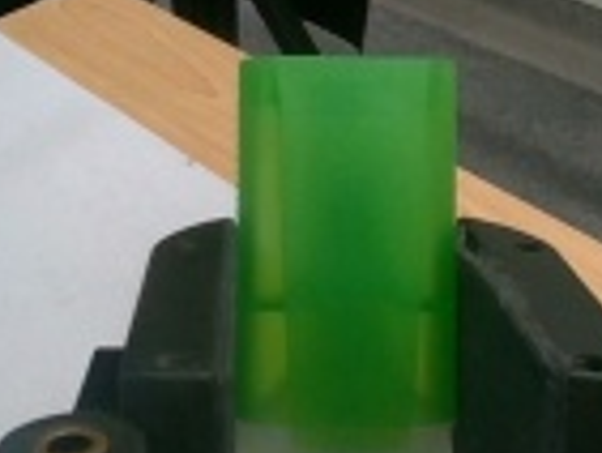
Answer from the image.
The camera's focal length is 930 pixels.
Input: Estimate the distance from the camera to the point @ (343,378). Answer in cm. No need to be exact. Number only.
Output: 9
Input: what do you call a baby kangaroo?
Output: a joey
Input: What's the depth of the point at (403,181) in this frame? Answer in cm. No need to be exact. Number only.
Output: 9
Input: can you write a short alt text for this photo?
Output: a translucent green object sits upright between two dark gripper jaws.
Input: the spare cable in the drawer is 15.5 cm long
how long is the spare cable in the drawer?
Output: the spare cable is 15.5 cm long.
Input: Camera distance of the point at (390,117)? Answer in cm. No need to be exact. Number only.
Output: 9
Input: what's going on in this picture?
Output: a close-up shows a see-through green object between two black gripper fingers, with a white surface and a light wood-look strip behind it.
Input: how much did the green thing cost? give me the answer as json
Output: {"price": null, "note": "can't tell the price from the photo"}
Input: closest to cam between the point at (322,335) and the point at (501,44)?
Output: point at (322,335)
